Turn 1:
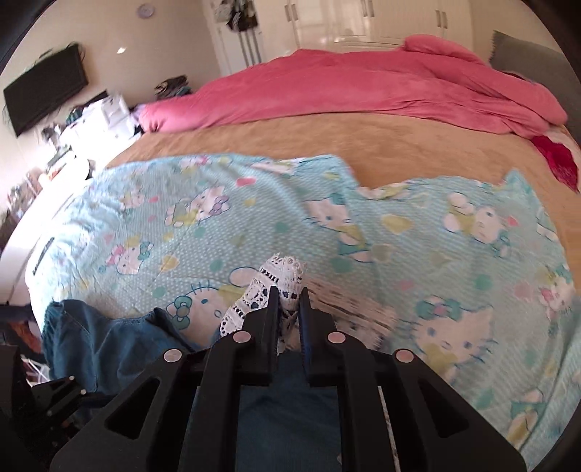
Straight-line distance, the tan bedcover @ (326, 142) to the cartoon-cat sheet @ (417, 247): 29 centimetres.
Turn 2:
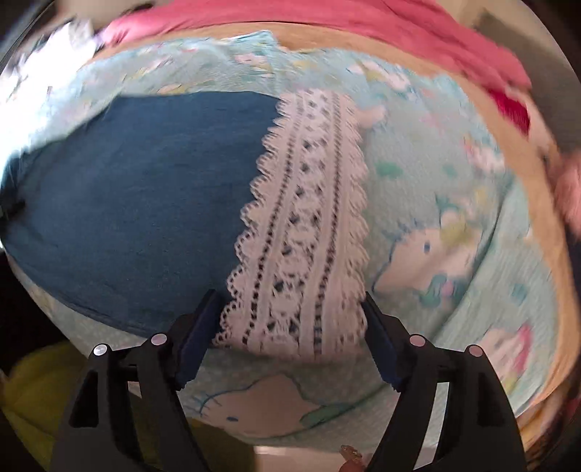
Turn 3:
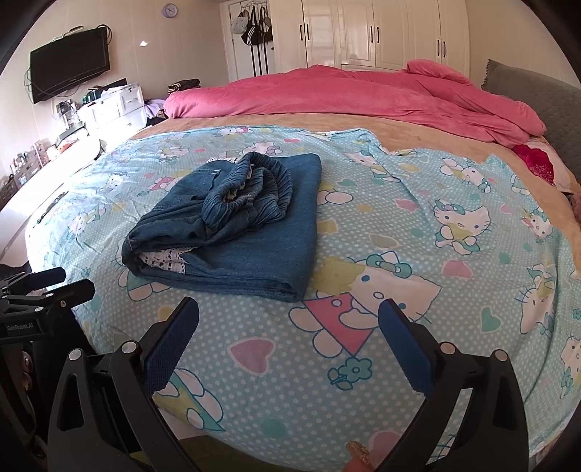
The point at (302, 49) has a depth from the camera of 185 centimetres.
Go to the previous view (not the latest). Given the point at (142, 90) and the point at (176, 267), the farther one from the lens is the point at (142, 90).
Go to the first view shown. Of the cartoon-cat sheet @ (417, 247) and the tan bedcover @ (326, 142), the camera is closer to the cartoon-cat sheet.
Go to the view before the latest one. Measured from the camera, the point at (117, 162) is 14 centimetres away.
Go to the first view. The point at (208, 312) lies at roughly 21 centimetres from the camera.
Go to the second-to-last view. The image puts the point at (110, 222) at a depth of 12 centimetres.
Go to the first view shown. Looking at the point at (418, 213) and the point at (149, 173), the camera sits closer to the point at (418, 213).
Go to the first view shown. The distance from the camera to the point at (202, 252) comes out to 27 centimetres.
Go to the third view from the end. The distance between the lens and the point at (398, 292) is 19 centimetres.
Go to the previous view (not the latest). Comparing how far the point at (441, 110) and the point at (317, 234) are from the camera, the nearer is the point at (317, 234).
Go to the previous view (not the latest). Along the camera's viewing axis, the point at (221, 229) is 12 centimetres out.
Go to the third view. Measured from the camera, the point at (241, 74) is 269 centimetres away.
